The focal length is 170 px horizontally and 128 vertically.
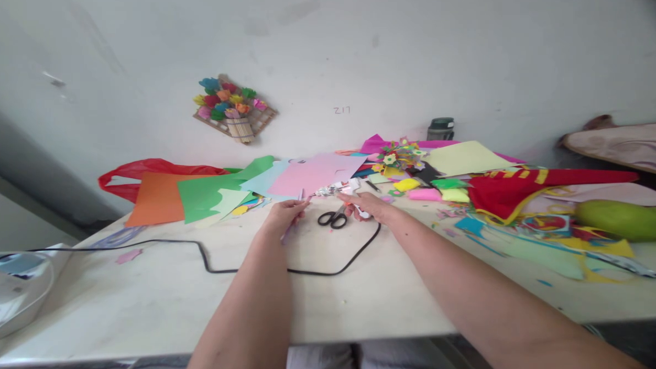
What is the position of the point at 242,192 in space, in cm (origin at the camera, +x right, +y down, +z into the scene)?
(-26.7, 3.3, 52.6)

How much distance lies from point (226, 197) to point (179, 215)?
13.3 centimetres

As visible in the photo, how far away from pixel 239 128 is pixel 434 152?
71.0 cm

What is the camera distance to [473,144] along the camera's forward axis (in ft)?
1.942

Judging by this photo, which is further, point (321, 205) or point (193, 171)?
point (193, 171)

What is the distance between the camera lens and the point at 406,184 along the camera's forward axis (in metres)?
0.483

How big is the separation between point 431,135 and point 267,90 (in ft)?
2.197

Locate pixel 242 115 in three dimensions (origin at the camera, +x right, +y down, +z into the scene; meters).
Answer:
(-0.320, -0.342, 0.620)

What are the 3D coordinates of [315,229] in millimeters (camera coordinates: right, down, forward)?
(-29, 127, 368)

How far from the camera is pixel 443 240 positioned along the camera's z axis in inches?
9.72

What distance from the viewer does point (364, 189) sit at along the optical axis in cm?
50.5

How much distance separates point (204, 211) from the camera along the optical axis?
1.535 ft

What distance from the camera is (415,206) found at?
0.415 m

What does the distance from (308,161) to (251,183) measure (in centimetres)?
24.3

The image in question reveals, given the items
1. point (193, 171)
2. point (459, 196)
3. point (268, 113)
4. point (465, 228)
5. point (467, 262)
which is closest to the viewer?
point (467, 262)

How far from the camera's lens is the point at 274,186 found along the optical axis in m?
0.548

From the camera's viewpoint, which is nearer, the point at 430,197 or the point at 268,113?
the point at 430,197

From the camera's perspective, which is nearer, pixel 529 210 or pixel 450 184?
pixel 529 210

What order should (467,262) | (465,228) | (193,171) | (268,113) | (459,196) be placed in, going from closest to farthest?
1. (467,262)
2. (465,228)
3. (459,196)
4. (193,171)
5. (268,113)

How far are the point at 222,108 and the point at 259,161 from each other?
0.272m

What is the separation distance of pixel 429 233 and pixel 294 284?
0.224m

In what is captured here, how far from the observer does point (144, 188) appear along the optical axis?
1.542ft

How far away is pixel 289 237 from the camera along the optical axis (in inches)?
14.10
